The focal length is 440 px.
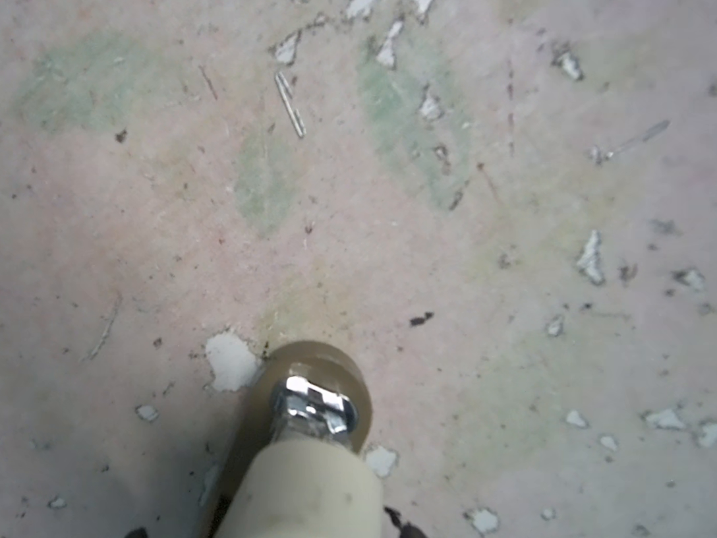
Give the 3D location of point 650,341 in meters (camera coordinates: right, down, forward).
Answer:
(0.062, 0.016, 0.112)

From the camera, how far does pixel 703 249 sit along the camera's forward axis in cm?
11.0

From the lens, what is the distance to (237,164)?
0.301 feet

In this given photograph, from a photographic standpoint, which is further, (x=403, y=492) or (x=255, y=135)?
(x=403, y=492)

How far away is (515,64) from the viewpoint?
97 mm

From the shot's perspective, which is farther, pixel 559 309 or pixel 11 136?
pixel 559 309

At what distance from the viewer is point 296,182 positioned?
0.310 feet

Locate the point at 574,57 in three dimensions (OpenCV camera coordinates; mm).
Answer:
(40, -38, 98)

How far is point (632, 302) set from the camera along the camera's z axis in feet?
0.361

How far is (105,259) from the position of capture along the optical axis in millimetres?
91

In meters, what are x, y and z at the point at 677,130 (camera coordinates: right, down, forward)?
(0.061, -0.025, 0.104)

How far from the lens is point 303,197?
0.312ft

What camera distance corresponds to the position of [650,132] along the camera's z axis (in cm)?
10.3

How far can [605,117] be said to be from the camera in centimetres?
10.1

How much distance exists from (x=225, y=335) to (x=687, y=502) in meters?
0.117

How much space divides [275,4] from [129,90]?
3.3 centimetres

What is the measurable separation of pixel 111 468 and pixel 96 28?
0.310 feet

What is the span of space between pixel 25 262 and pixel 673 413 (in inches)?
5.98

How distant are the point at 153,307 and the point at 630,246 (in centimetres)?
10.4
